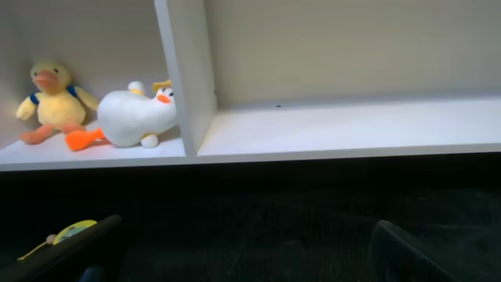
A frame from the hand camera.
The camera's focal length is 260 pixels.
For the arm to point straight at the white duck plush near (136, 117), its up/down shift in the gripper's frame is 52 mm down.
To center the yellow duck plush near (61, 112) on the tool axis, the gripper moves 306 mm left and 75 mm down.
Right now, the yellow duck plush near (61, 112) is 437 mm from the gripper tips.
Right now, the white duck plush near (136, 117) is 277 mm from the gripper tips.
